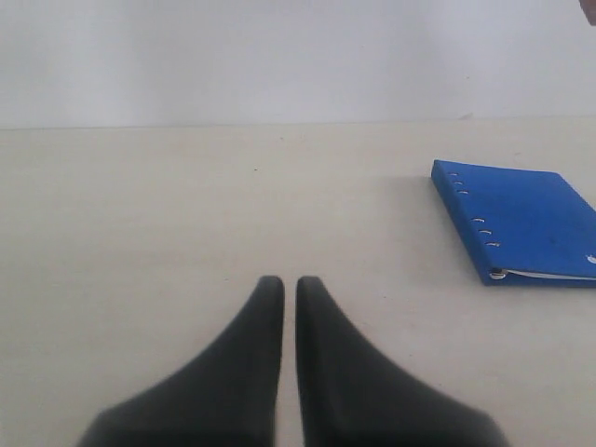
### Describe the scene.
A blue binder-like object lies at the right side of a pale, mostly empty tabletop, with a plain whitish wall behind it. The dark, tapered fingers of the gripper reach in from the bottom edge.

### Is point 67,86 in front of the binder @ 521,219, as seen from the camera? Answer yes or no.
no

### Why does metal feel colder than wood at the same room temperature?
Metal conducts heat away from your skin faster than wood does.

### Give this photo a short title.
Blue Binder on a Table

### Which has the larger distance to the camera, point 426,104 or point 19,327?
point 426,104

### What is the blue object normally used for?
Holding papers together

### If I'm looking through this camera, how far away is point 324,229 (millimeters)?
465 mm

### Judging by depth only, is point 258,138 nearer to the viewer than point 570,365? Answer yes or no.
no

